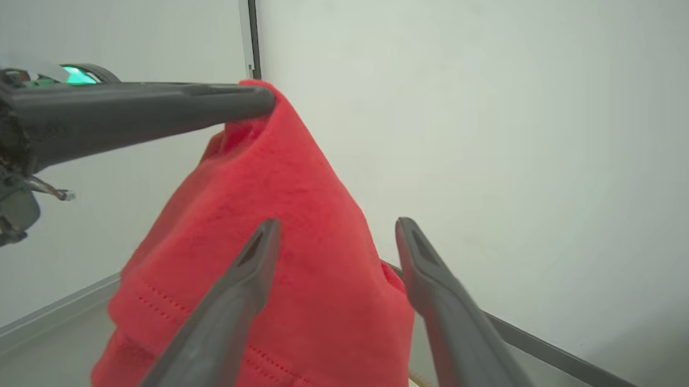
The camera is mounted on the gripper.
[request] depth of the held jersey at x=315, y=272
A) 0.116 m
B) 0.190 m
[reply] A
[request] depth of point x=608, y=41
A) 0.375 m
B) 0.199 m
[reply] A
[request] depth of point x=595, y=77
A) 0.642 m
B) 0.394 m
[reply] B
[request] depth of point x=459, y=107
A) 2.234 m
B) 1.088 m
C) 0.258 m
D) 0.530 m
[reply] D
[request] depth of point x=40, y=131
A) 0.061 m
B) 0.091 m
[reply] B
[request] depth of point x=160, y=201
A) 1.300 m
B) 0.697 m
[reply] B
